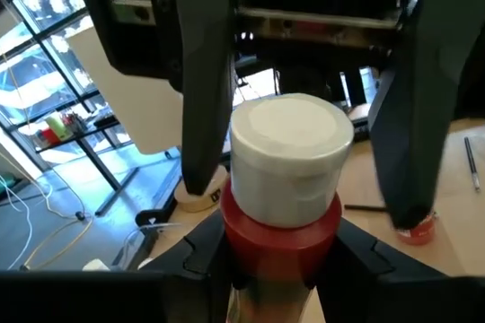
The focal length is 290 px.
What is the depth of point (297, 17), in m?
0.107
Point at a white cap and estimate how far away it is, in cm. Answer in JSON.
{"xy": [292, 129], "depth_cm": 6.2}
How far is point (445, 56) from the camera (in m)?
0.076
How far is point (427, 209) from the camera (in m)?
0.062
